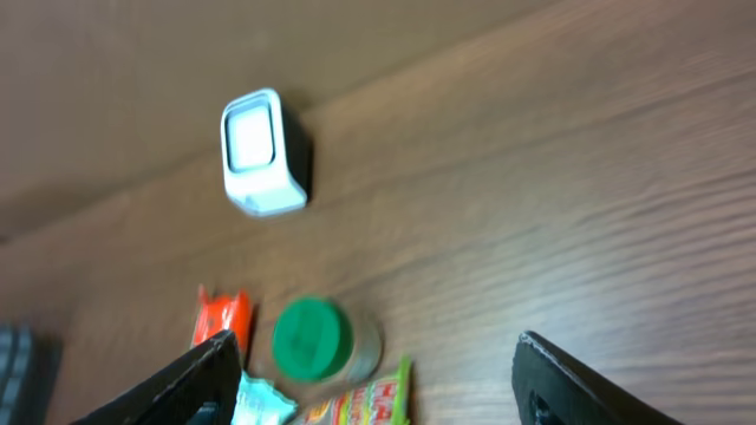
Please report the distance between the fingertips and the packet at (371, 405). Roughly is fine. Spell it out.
Two hundred forty-six millimetres

